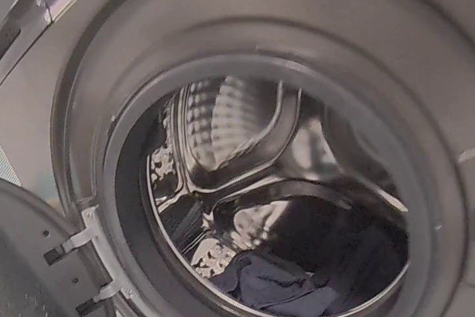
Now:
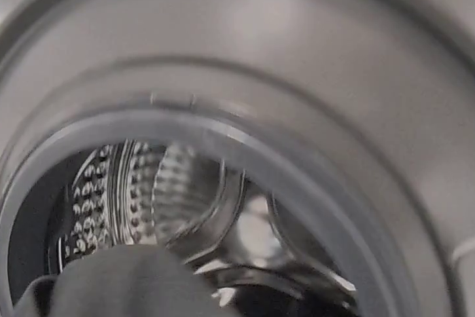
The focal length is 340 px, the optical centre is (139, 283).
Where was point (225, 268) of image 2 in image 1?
[279, 181]
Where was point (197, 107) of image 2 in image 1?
[286, 54]
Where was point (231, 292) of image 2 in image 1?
[284, 204]
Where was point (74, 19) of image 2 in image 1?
out of view
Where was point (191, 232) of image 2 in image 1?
[247, 151]
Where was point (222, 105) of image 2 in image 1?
[297, 52]
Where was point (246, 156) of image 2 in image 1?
[319, 87]
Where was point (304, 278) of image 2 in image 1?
[352, 192]
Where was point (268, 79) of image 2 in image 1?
[335, 37]
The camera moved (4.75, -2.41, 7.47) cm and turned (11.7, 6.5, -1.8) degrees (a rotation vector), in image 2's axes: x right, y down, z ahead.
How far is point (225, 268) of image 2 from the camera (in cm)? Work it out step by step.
Same point in image 1: (279, 181)
Lens distortion: too large to triangulate
Depth: about 48.1 cm
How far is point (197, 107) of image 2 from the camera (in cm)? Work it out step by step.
Same point in image 1: (286, 54)
Lens distortion: too large to triangulate
Depth: about 13.7 cm
